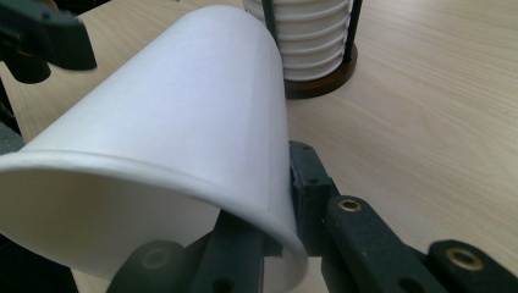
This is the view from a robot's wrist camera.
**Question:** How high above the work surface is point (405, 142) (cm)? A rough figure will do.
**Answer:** ~0 centimetres

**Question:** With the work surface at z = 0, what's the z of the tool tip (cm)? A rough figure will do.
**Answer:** ~7 centimetres

